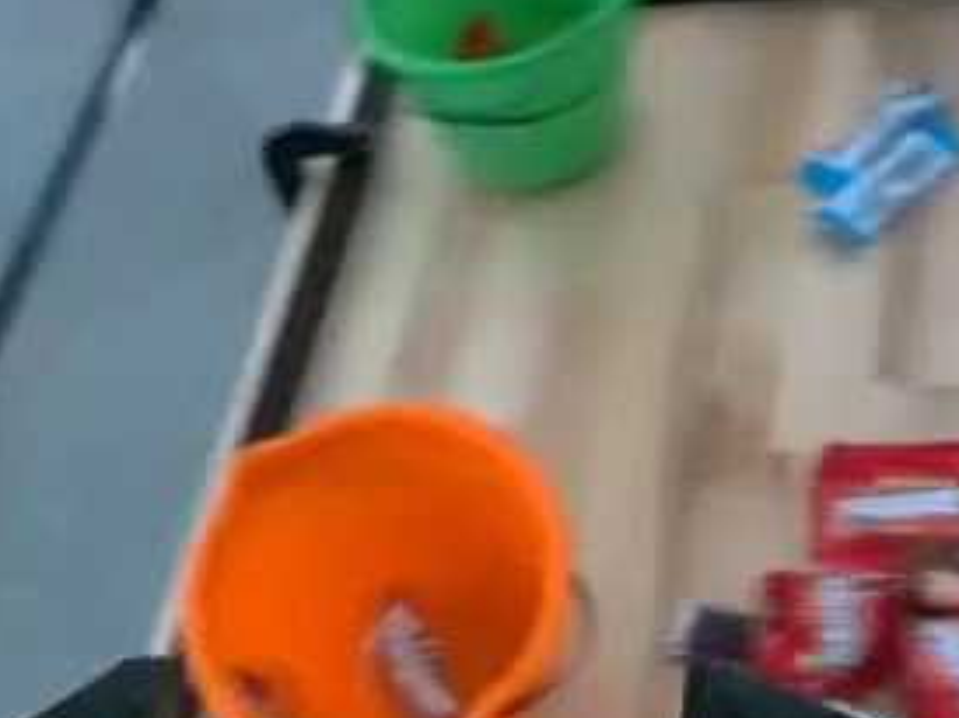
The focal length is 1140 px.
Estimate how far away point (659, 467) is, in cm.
59.9
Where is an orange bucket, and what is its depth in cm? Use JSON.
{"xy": [383, 520], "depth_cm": 55.8}
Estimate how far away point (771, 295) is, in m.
0.624
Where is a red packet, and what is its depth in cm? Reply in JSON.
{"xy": [897, 495], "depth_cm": 54.3}
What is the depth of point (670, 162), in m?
0.685
